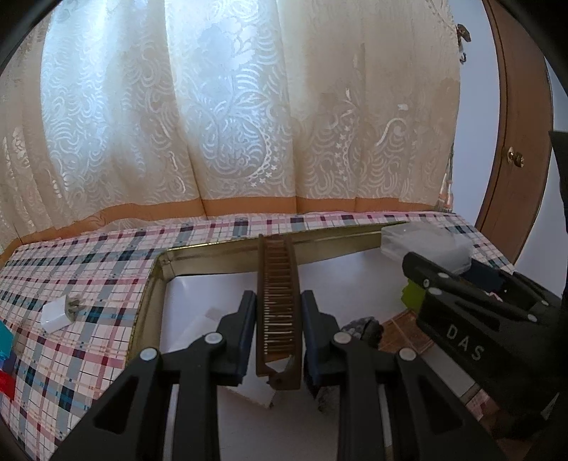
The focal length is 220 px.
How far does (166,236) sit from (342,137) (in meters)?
0.301

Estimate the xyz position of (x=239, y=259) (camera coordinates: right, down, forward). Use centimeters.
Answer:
(-3.8, 1.7, 21.4)

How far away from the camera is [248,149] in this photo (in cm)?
27.7

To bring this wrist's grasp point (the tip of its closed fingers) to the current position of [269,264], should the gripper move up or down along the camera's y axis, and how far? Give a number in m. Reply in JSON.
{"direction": "up", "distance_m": 0.022}

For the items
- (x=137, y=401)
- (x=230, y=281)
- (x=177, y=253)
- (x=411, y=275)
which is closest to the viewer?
(x=137, y=401)

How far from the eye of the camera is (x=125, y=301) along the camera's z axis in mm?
194

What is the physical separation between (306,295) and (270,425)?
0.309ft

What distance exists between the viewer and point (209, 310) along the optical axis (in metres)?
0.183

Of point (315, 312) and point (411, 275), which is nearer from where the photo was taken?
point (315, 312)

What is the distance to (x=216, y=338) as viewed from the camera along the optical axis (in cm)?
7.8

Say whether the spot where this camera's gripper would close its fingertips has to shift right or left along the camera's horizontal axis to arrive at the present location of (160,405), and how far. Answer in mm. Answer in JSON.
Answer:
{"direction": "left", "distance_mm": 40}

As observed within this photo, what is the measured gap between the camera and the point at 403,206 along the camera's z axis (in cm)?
36.2

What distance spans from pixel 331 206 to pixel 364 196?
0.062 meters

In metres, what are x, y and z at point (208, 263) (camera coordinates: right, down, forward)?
(-0.069, 0.020, 0.207)

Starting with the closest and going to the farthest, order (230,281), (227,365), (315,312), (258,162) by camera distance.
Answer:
1. (227,365)
2. (315,312)
3. (230,281)
4. (258,162)

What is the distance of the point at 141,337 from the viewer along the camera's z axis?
0.120m

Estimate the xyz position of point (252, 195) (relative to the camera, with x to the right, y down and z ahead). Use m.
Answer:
(-0.040, -0.073, 0.327)

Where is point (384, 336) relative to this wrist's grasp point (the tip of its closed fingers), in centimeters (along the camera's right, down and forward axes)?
(8.3, 3.9, 1.3)

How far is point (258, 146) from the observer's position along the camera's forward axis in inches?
10.81

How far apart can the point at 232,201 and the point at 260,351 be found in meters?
0.271

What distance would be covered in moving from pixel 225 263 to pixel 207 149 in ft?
0.561

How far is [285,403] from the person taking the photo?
0.118 m

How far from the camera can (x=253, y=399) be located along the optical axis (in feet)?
0.332

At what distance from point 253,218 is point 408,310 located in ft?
0.826

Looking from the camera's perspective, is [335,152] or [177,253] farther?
[335,152]

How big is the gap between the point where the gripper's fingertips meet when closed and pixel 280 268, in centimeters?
1.9
